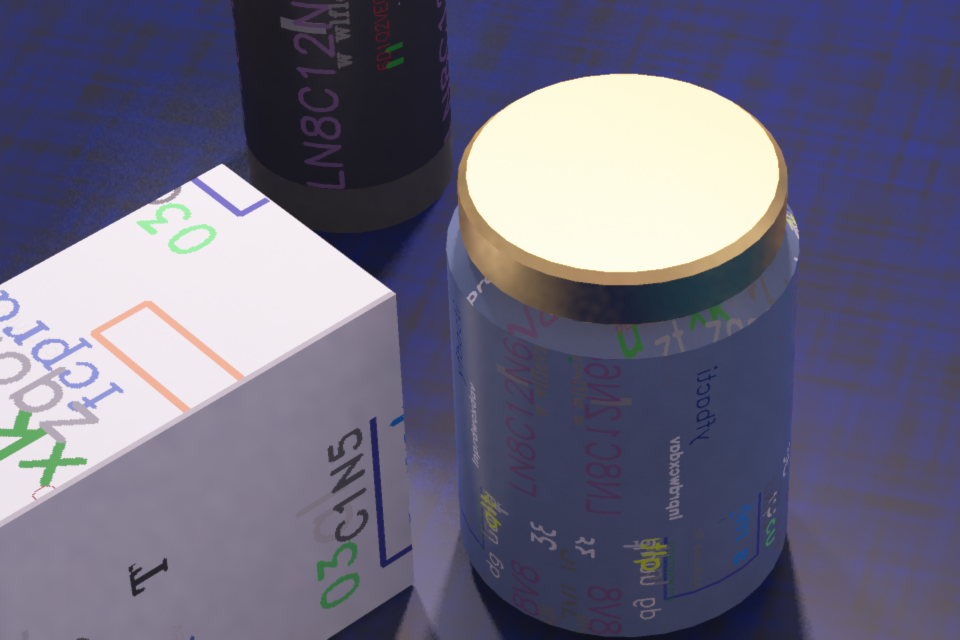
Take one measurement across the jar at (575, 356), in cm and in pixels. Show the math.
Physical size ≈ 7.6 cm
Edge pixels: (452, 356), (794, 356)
Size in pixels = 794 − 452 = 342 px
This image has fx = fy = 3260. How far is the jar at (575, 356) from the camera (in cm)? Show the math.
Distance = focal length × physical size / size in pixels = 3260 × 7.6 / 342 = 72.4 cm
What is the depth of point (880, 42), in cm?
91.7
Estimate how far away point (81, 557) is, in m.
0.68
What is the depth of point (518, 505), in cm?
72.7
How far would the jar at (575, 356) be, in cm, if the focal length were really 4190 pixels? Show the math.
Distance = focal length × physical size / size in pixels = 4190 × 7.6 / 342 = 93.1 cm
